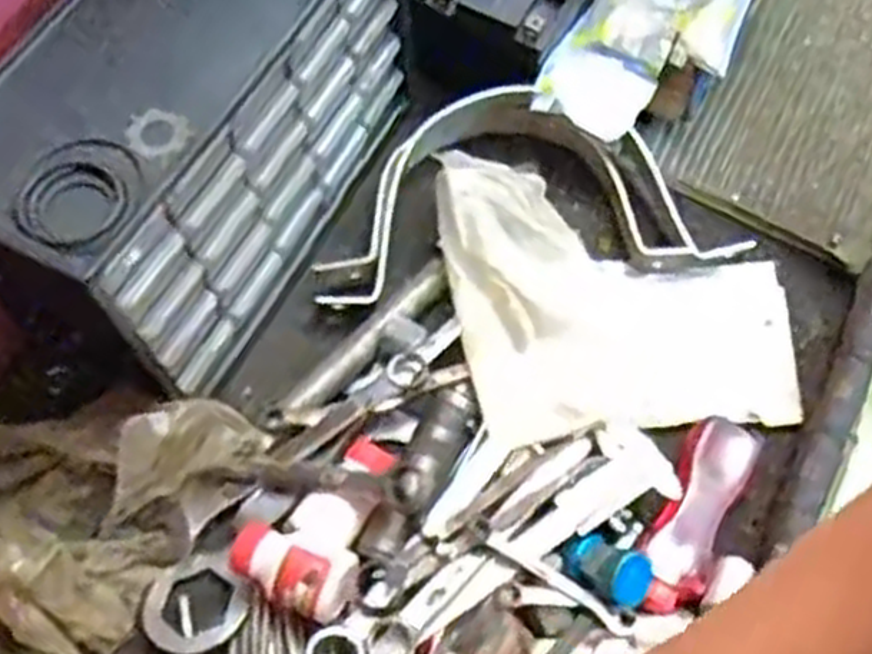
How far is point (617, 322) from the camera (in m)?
0.684
